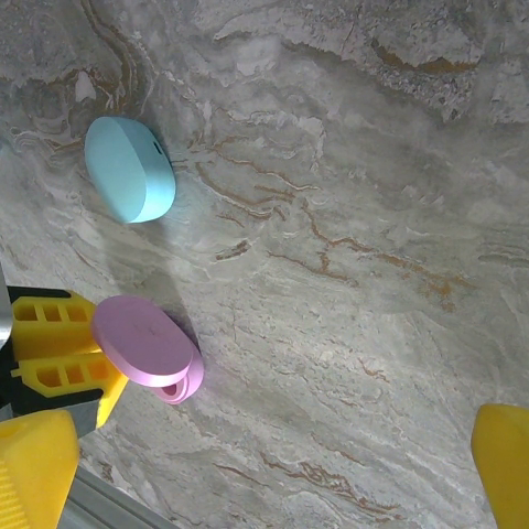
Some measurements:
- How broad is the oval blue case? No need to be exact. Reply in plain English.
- It measures about 4 cm.
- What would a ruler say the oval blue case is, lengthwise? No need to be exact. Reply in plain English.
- 6 cm end to end.
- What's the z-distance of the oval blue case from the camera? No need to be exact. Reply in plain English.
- It's about 22 cm away.
